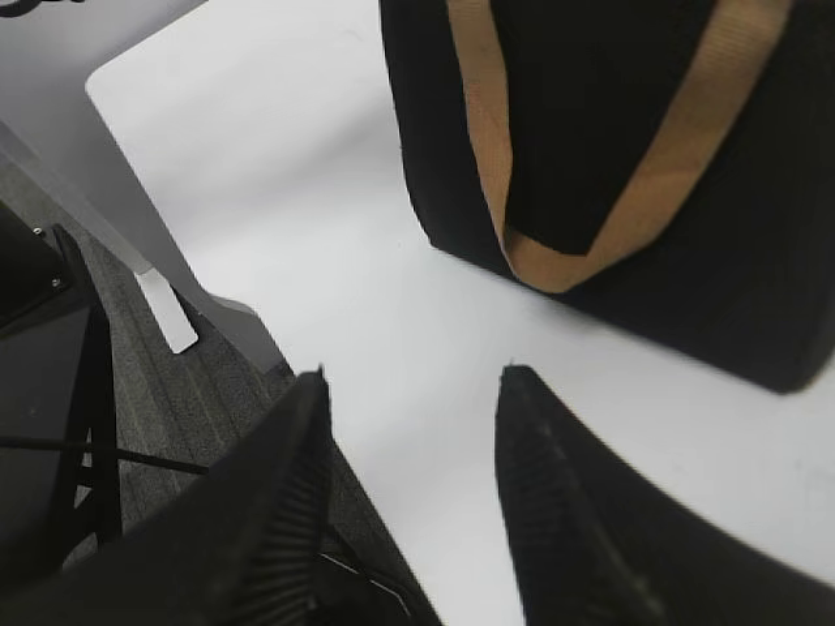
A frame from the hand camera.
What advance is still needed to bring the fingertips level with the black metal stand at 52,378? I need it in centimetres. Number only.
27.9

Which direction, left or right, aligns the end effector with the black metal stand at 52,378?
left

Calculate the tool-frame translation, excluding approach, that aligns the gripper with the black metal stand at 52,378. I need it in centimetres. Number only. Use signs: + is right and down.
[-23.9, 16.2]

